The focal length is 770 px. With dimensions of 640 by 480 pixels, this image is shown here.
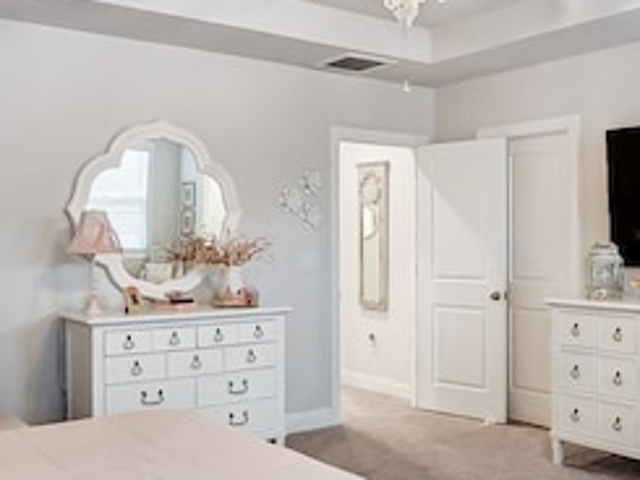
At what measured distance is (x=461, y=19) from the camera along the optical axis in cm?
476

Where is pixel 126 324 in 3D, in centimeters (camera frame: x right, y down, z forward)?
(-97, 43, 396)

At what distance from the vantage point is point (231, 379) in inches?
171

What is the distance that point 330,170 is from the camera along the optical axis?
5.25 m

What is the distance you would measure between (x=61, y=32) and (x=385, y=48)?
1.89 m

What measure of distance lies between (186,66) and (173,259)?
1.16 metres

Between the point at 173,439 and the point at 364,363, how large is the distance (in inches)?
176

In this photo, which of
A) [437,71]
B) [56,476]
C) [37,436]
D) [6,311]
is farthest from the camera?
[437,71]

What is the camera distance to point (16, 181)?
4.12 m

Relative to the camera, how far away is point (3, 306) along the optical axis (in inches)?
161

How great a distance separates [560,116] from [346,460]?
2.52 meters

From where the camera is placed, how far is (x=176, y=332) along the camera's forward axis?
13.6 ft

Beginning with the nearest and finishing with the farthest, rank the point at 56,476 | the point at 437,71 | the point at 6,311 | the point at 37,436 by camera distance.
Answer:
the point at 56,476 < the point at 37,436 < the point at 6,311 < the point at 437,71

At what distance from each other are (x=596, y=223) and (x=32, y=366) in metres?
3.36

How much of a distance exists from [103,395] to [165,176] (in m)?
1.36

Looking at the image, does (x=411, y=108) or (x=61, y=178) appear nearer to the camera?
(x=61, y=178)

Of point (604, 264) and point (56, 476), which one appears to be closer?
point (56, 476)

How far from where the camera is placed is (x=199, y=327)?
166 inches

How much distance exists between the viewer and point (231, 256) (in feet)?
15.3

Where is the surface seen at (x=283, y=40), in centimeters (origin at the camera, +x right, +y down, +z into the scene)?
(-20, -115, 444)

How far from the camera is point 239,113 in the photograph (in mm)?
4884

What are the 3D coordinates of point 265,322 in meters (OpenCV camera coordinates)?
(-0.31, 0.47, 4.47)

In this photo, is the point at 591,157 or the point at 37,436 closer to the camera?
the point at 37,436
